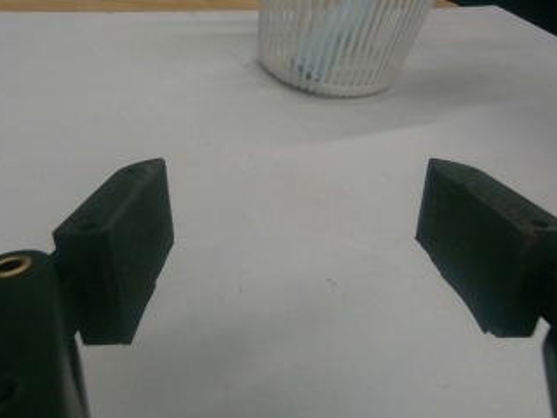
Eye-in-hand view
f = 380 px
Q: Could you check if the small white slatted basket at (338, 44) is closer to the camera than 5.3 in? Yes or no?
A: No.
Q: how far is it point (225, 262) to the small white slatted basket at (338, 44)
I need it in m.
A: Approx. 0.183 m.
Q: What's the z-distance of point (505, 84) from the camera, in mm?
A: Approx. 394 mm.
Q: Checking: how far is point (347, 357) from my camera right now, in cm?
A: Approx. 15.1 cm.
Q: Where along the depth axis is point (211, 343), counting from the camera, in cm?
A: Approx. 14.4 cm.
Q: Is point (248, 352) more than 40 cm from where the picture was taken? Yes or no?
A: No.
